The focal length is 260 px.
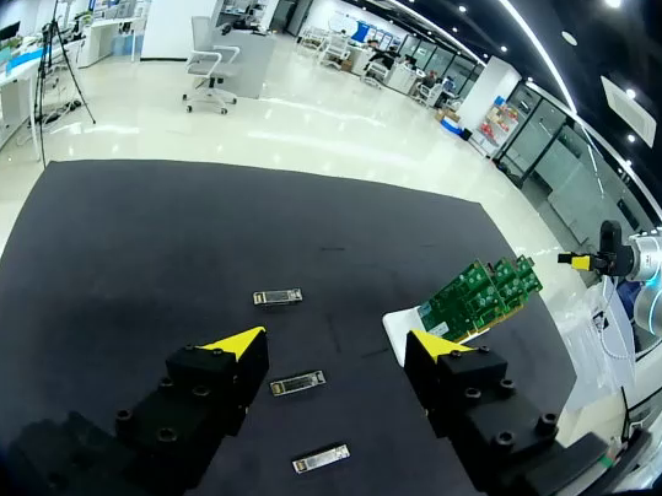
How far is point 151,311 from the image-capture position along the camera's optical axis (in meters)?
0.224

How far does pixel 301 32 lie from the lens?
175.96 inches

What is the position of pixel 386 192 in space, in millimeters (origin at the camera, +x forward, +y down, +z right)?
(559, -124, 123)

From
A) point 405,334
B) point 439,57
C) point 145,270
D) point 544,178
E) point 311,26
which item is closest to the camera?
point 145,270

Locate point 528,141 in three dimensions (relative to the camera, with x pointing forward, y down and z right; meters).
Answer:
(4.102, -2.306, 4.338)

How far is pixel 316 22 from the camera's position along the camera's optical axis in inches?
167.59

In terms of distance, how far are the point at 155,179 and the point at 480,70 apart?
695.7 centimetres

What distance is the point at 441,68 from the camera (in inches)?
186.20

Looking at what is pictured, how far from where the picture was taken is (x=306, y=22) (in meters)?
4.257

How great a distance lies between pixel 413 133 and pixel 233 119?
285.1 centimetres

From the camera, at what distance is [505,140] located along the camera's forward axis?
4.441 meters

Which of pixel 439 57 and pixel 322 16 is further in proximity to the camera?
pixel 439 57

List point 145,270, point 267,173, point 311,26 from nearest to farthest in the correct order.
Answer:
point 145,270 < point 267,173 < point 311,26

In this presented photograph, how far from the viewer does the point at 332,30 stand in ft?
14.308

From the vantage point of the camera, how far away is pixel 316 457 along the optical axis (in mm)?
195

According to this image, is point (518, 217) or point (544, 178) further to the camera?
point (544, 178)

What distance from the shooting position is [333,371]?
269 mm

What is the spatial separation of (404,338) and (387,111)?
450.3 centimetres

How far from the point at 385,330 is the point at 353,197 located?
0.270 meters

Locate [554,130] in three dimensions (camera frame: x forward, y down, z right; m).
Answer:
(3.519, -2.457, 4.745)

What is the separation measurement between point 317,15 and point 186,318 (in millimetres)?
6622

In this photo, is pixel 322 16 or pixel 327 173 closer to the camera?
pixel 327 173

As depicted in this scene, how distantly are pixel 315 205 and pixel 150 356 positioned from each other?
33.8 cm
